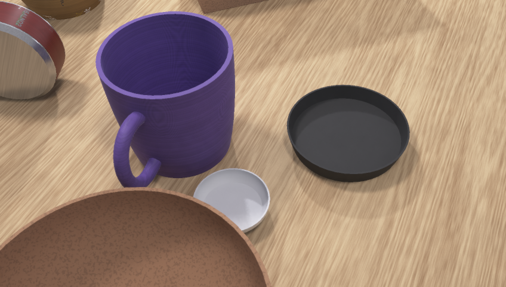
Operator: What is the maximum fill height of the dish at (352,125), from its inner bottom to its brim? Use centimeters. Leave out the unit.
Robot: 1.2
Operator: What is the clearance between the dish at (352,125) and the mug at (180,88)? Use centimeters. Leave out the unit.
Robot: 4.3
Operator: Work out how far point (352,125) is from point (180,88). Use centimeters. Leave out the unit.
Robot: 14.7
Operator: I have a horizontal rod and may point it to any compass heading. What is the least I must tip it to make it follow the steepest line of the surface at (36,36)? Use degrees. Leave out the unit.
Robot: 55
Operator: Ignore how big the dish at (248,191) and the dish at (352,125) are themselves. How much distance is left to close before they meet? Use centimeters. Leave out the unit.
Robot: 3.6
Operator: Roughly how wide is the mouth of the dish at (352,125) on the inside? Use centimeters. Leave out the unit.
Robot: 9.3
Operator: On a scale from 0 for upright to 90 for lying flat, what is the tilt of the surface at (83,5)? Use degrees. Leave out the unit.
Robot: 22
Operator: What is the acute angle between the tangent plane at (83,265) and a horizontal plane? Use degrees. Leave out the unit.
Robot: 38
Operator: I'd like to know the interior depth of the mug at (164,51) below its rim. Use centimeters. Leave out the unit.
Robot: 8.6
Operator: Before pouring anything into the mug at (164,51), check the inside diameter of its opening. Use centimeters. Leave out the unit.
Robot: 8.8
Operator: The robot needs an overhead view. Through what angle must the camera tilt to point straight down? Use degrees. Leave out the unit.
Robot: 41
